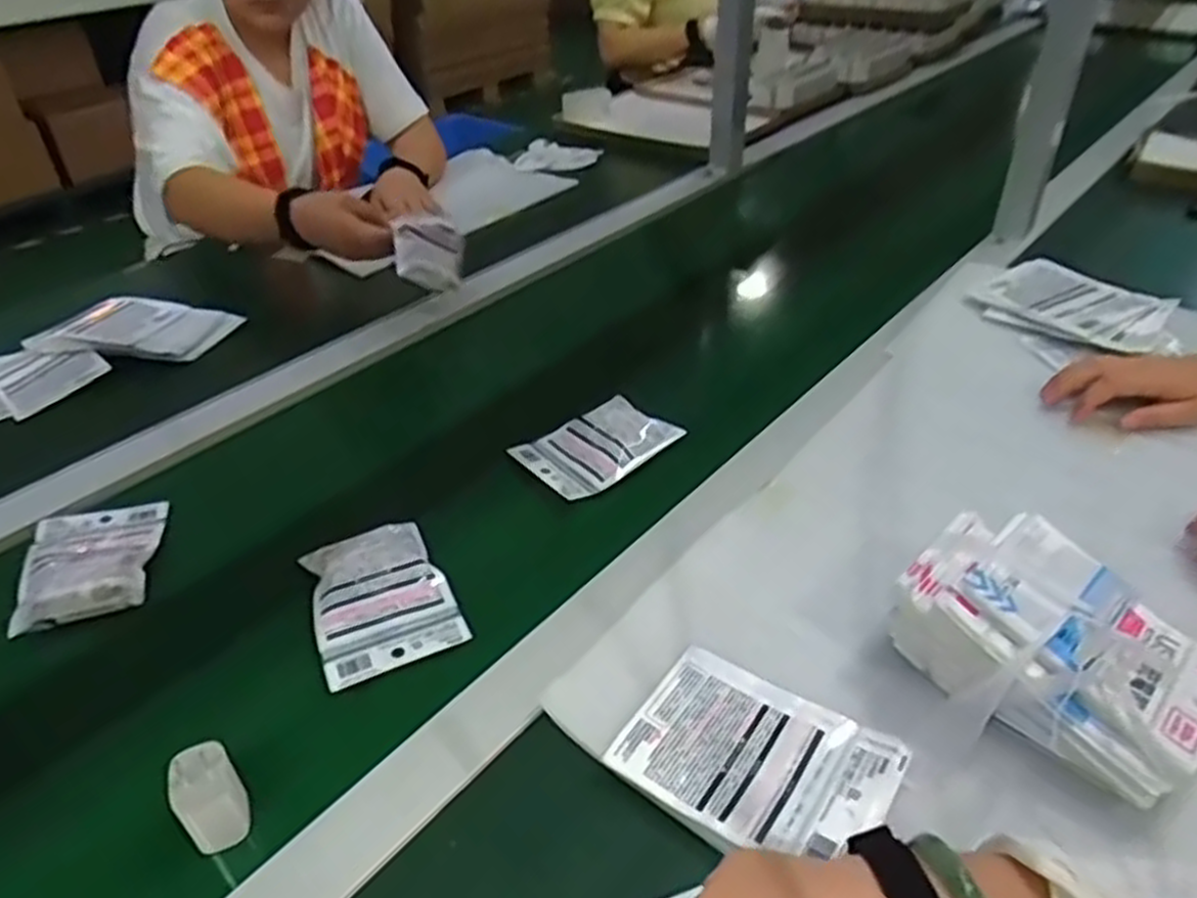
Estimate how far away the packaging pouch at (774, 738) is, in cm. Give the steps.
Endpoints: (634, 713), (877, 826)
True size ≈ 15.9 cm
Size in pixels = √((877 - 634)² + (826 - 713)²) = 268 px
Focal length ≈ 820 px
Depth = focal length · true size / size in pixels = 820 · 15.9 / 268 = 48.6 cm
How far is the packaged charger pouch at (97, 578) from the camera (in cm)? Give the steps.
Endpoints: (8, 637), (169, 503)
True size ≈ 16.4 cm
Size in pixels = √((169 - 8)² + (637 - 503)²) = 209 px
Depth = focal length · true size / size in pixels = 820 · 16.4 / 209 = 64.3 cm
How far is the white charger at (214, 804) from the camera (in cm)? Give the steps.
Endpoints: (183, 749), (232, 846)
True size ≈ 6.2 cm
Size in pixels = √((232 - 183)² + (846 - 749)²) = 109 px
Depth = focal length · true size / size in pixels = 820 · 6.2 / 109 = 46.6 cm
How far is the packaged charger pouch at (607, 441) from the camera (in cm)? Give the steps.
Endpoints: (507, 452), (686, 432)
True size ≈ 16.2 cm
Size in pixels = √((686 - 507)² + (452 - 432)²) = 180 px
Depth = focal length · true size / size in pixels = 820 · 16.2 / 180 = 73.8 cm
